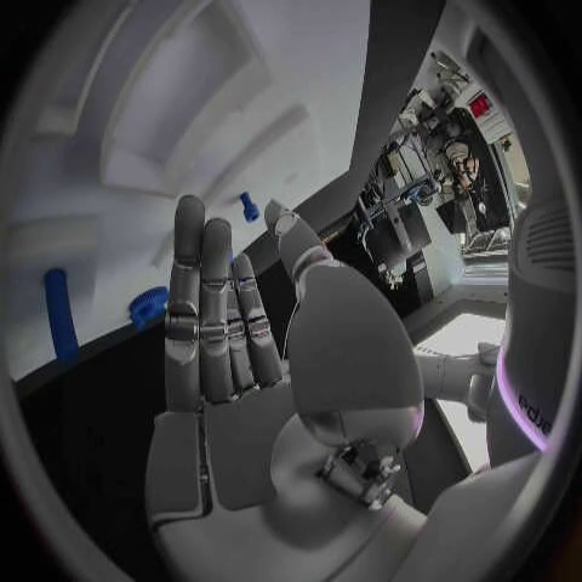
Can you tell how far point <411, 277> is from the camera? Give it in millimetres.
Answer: It's roughly 2523 mm from the lens.
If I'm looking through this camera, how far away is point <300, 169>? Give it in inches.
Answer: 5.9 in, roughly.
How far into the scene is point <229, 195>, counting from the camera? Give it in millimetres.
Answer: It's about 125 mm away.
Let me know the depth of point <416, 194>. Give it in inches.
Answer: Close to 42.4 in.
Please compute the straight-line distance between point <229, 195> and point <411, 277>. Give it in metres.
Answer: I get 3.400 m.
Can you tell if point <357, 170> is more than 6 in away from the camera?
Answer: yes
